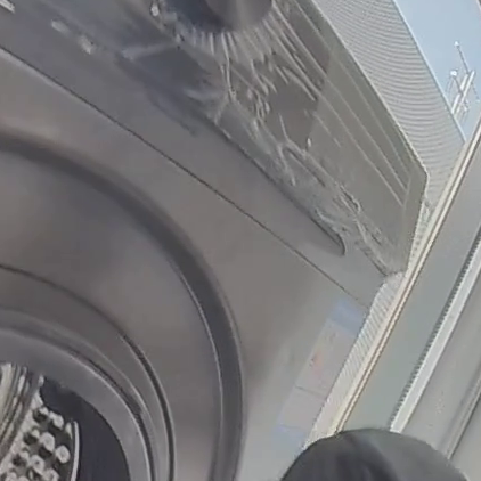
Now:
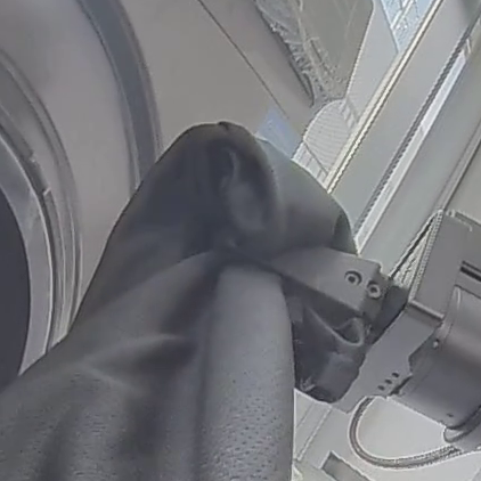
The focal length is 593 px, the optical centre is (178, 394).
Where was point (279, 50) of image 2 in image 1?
[341, 244]
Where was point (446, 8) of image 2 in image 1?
out of view
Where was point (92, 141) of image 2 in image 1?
[179, 361]
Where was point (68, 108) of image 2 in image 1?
[156, 340]
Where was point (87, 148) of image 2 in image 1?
[174, 368]
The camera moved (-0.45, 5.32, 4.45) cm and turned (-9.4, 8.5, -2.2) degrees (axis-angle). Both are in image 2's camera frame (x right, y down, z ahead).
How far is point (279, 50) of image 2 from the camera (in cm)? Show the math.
Match in image 1: (341, 244)
Lens distortion: too large to triangulate
Estimated depth ~ 33.7 cm
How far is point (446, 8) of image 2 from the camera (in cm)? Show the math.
Match in image 1: out of view, so can't triangulate
Estimated depth ~ 167.8 cm
